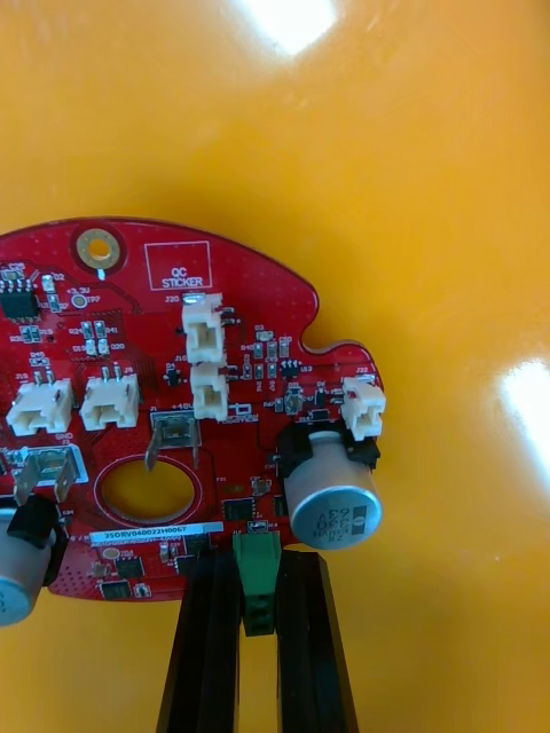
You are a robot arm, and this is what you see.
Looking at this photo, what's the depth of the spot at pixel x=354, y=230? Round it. About 3 in.
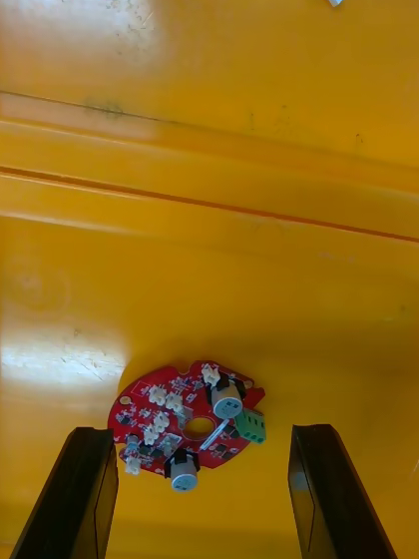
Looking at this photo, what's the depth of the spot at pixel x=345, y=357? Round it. About 9 in.
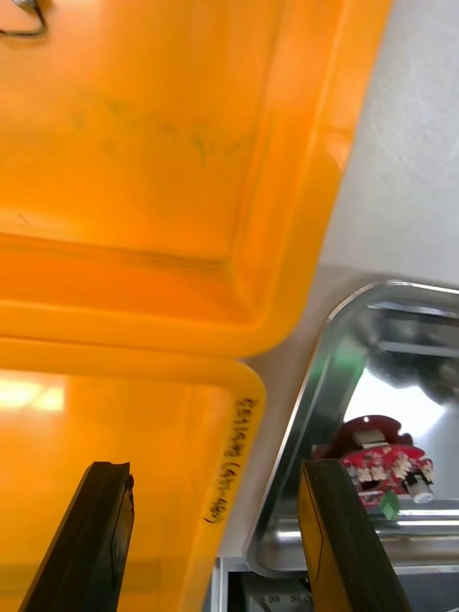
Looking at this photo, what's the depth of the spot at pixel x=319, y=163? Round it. About 5 in.
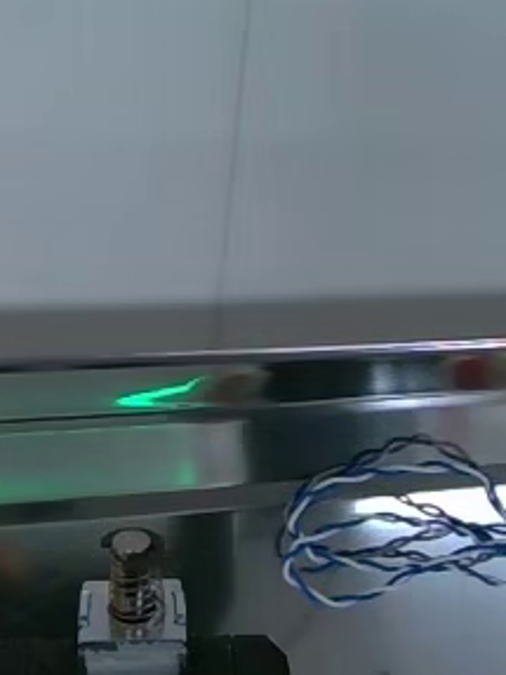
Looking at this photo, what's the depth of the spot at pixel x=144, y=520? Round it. About 8 in.
